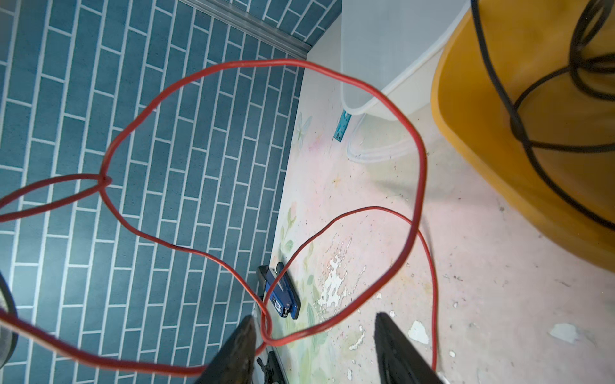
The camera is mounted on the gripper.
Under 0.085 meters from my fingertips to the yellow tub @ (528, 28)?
No.
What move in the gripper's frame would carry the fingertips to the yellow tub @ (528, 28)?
0.140 meters right; 0.118 meters up; 0.108 meters forward.
